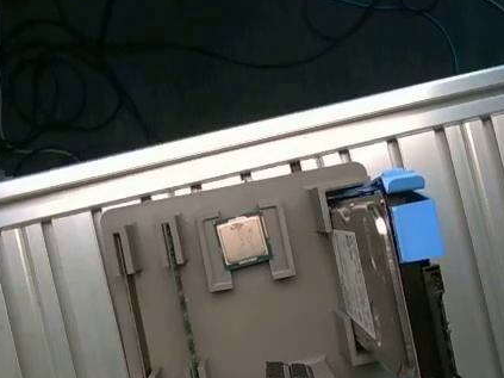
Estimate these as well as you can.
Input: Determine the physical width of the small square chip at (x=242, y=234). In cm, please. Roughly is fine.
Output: My estimate is 3 centimeters.
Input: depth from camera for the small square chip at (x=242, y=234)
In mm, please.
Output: Looks like 349 millimeters.
